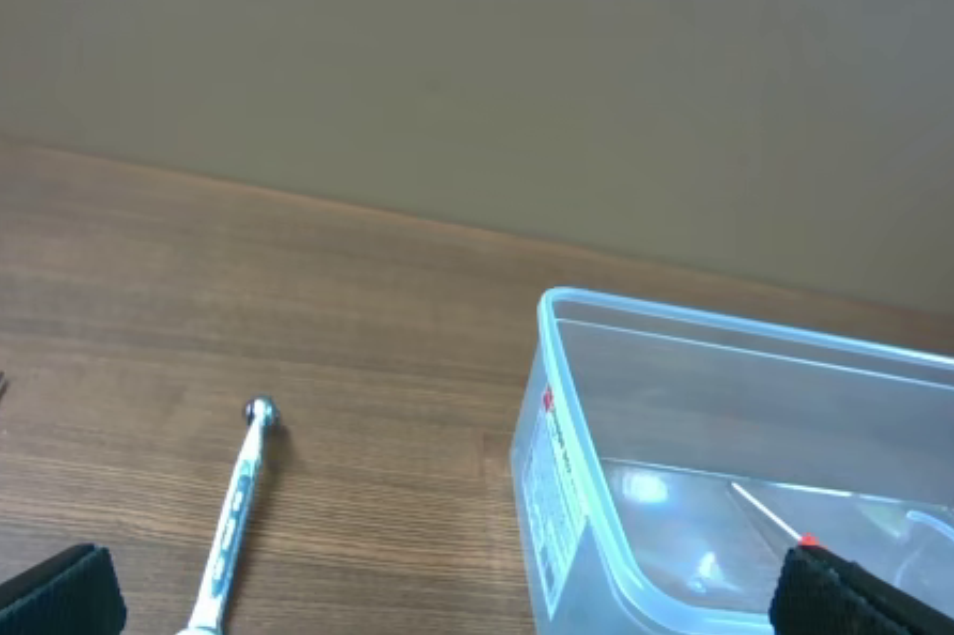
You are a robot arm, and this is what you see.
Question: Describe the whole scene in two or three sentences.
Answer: A brown wood-grain surface lies in front of a plain grey-brown background. A shiny silver metal tool rests on the left, and an open, clear plastic bin on the right holds a thin white stick-like item with a red part. Two dark gripper fingertips show at the bottom corners.

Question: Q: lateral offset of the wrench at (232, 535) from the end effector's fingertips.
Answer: left: 90 millimeters

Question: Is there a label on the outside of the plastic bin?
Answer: Yes, on its side

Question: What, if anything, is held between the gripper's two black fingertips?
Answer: Nothing

